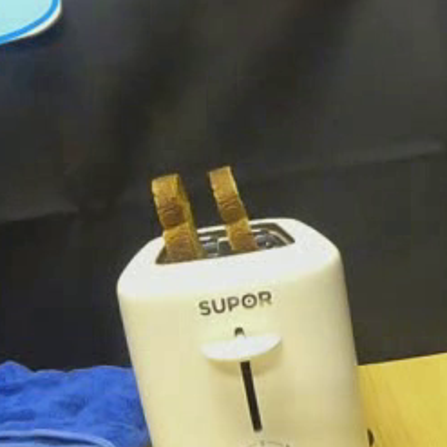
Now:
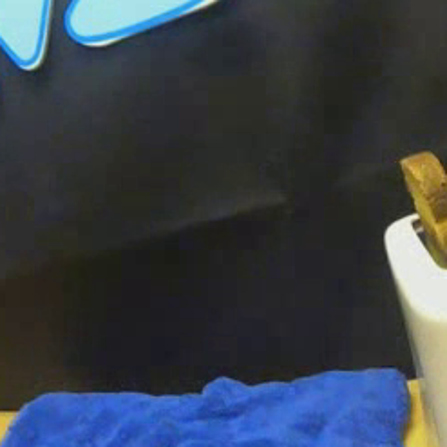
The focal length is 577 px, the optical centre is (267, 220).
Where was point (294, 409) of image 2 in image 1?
[62, 391]
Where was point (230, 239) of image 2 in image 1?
[25, 238]
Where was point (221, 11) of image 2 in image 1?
[47, 41]
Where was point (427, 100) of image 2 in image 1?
[212, 135]
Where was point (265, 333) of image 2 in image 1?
[47, 325]
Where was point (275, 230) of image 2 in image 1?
[63, 234]
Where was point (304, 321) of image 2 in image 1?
[81, 317]
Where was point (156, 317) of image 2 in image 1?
out of view
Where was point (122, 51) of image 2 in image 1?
out of view
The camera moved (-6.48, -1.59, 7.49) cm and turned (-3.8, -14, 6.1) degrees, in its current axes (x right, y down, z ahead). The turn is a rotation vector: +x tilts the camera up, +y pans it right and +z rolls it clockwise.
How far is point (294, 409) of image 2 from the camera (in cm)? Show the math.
Match in image 1: (62, 391)
Lens distortion: too large to triangulate
Depth by eye ≈ 42.1 cm
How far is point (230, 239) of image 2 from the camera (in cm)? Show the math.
Match in image 1: (25, 238)
Lens distortion: too large to triangulate
Depth by eye ≈ 47.0 cm
